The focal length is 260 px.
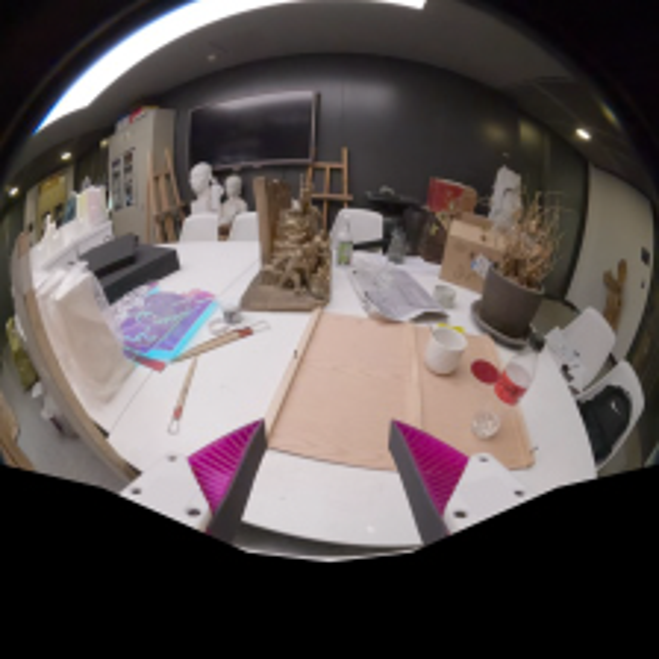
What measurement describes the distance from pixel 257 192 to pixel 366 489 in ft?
2.597

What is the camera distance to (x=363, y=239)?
191.8cm

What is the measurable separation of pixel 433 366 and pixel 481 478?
0.512 m

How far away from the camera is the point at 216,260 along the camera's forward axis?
1.125 metres

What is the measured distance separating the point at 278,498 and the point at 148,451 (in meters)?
0.267

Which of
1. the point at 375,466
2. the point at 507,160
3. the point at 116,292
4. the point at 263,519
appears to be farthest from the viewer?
the point at 507,160

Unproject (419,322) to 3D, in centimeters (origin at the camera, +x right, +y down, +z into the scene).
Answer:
(27.0, -1.8, 75.9)

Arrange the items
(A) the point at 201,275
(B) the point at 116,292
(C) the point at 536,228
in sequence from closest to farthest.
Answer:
1. (C) the point at 536,228
2. (B) the point at 116,292
3. (A) the point at 201,275

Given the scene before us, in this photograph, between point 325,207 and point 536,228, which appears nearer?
point 536,228

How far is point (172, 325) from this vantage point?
2.036 feet

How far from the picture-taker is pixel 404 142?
6.487ft

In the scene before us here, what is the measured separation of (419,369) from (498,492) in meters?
0.542

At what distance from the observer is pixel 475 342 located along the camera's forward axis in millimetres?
683

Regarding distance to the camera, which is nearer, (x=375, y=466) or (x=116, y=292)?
(x=375, y=466)

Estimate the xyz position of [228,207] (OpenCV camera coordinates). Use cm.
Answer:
(-106.8, -124.9, 229.8)

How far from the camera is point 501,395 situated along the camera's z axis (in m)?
0.359

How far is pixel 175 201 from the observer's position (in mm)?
2352

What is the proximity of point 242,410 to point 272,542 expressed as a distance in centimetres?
99.4

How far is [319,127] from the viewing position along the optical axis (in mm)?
1978

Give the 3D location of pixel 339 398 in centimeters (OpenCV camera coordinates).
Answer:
(1.7, 14.2, 50.6)

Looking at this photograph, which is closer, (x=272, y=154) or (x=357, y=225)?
(x=357, y=225)

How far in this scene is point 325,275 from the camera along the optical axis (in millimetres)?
886

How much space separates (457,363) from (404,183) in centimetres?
232.4
